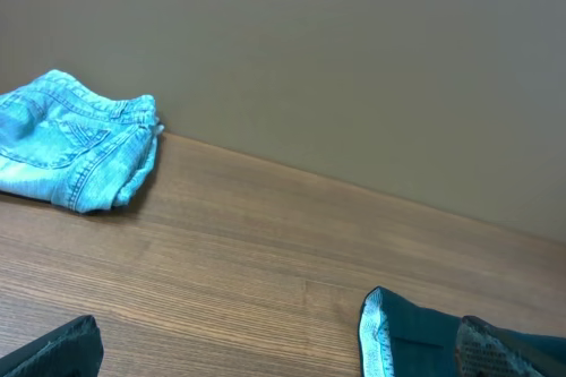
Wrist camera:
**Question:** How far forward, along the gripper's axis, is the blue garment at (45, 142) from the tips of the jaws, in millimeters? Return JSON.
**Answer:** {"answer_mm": 336}

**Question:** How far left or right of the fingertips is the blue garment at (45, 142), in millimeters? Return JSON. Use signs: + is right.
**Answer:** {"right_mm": -271}

